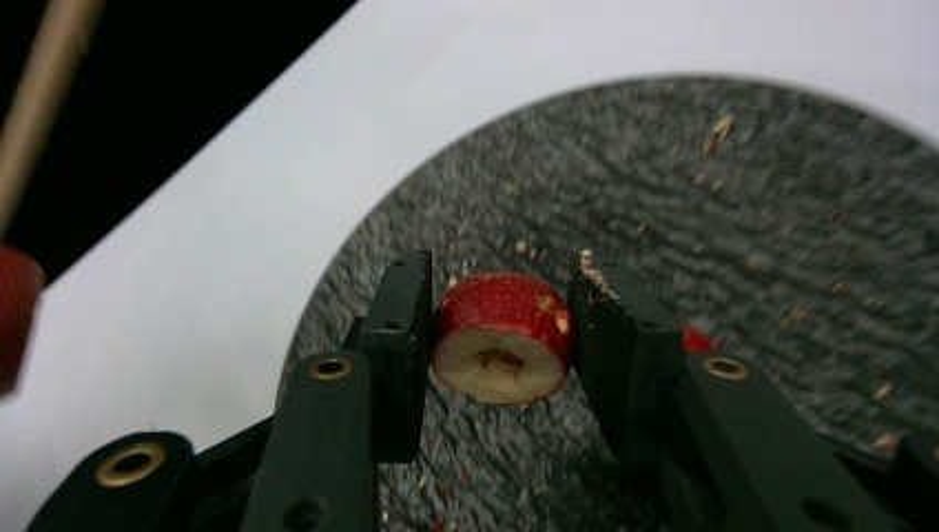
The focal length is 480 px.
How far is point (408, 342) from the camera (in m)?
0.08
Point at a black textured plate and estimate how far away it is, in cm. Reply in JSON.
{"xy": [774, 231], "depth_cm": 13.5}
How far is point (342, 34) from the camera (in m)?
0.45
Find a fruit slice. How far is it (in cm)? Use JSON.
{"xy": [499, 360], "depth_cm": 10.0}
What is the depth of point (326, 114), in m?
0.36
